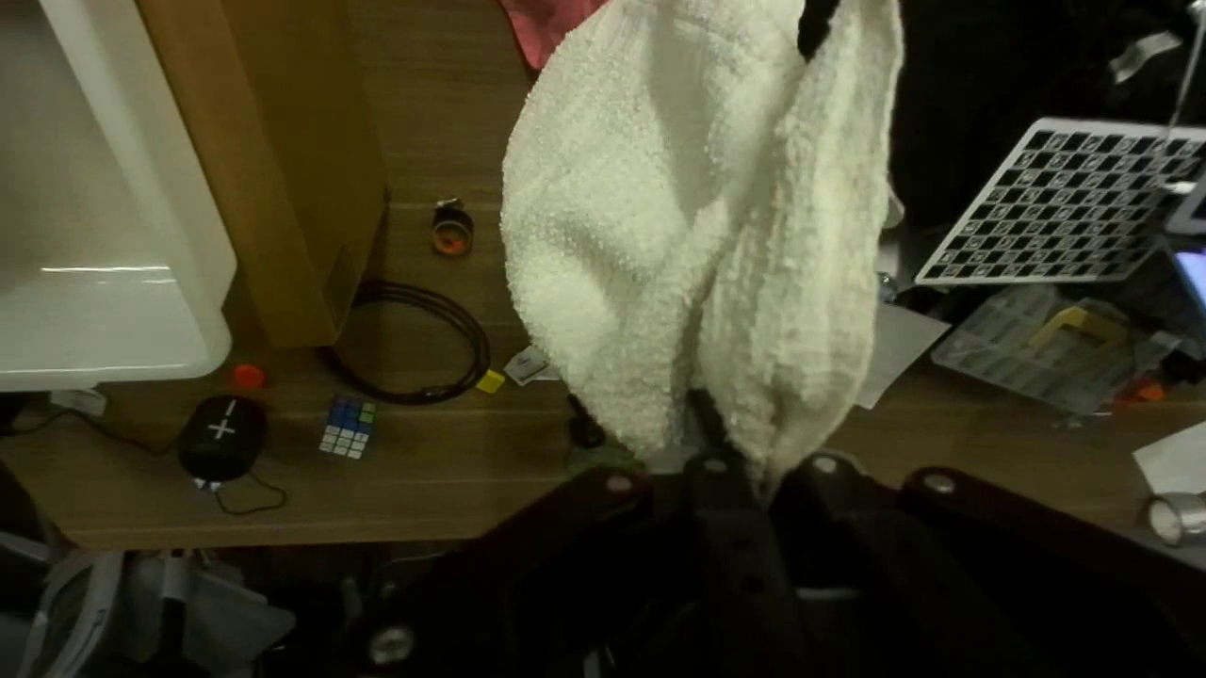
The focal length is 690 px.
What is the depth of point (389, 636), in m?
0.085
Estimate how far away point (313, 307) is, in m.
0.536
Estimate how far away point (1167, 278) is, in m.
0.756
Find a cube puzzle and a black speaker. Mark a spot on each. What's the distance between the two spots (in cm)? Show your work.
Cube puzzle: at (347, 429), depth: about 95.1 cm
Black speaker: at (223, 436), depth: about 89.8 cm
Gap in the image plane: about 14.0 cm
Depth gap = 95.1 - 89.8 = 5.3 cm
Total distance = sqrt(gap in the image plane^2 + depth gap^2) = sqrt(14.0^2 + 5.3^2) = 15.0 cm
